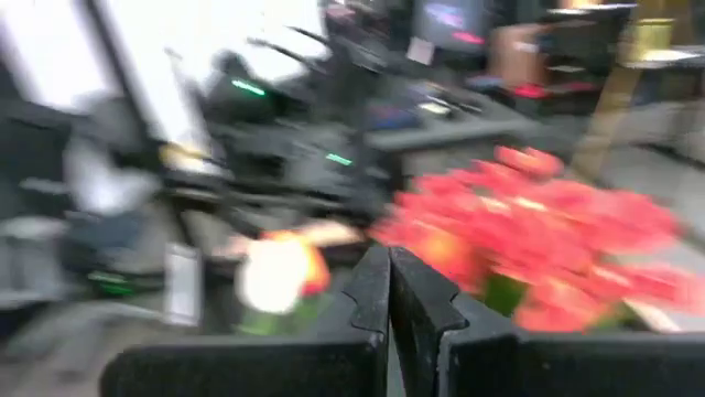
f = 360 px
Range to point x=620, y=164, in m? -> 2.91 metres from the camera.
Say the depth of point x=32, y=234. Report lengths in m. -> 0.69 metres.
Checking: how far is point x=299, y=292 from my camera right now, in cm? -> Roughly 25 centimetres from the viewpoint.
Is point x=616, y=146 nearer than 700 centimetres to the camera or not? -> Yes
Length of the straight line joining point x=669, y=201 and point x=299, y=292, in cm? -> I'd say 292 centimetres.
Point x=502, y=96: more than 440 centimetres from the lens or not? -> No
